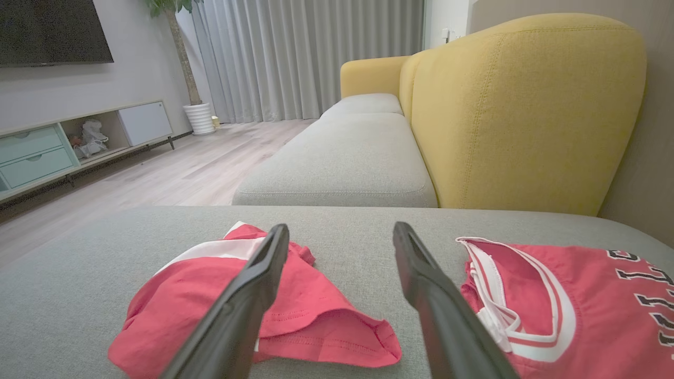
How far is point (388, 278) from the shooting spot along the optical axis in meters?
0.306

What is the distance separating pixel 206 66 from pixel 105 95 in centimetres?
168.0

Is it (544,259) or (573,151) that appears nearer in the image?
(544,259)

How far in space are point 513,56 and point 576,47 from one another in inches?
3.78

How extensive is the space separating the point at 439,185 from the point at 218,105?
420.1 centimetres

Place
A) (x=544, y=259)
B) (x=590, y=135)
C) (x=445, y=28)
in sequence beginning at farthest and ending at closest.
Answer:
(x=445, y=28)
(x=590, y=135)
(x=544, y=259)

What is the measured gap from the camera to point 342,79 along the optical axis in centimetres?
275.6

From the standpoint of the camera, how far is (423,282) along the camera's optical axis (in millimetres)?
79

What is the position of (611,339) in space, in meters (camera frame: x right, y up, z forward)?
(0.215, -0.101, 0.191)

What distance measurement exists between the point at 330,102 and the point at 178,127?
80.06 inches

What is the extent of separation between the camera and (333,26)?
326.4cm

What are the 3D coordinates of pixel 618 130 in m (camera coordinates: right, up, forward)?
(0.508, 0.145, 0.441)

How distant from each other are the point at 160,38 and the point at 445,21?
3108mm

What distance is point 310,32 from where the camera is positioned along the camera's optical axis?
3.336 metres

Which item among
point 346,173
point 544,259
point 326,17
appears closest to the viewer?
point 544,259

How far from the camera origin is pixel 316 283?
25.1 cm

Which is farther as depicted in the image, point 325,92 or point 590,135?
point 325,92

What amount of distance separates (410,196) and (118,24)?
136.23 inches

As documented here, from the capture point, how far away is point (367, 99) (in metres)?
2.245

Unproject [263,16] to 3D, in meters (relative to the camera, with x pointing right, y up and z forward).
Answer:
(-0.967, 2.528, 3.304)

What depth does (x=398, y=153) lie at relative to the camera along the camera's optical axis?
32.89 inches

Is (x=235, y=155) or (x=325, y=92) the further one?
(x=325, y=92)

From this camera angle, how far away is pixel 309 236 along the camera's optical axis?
40.3 centimetres
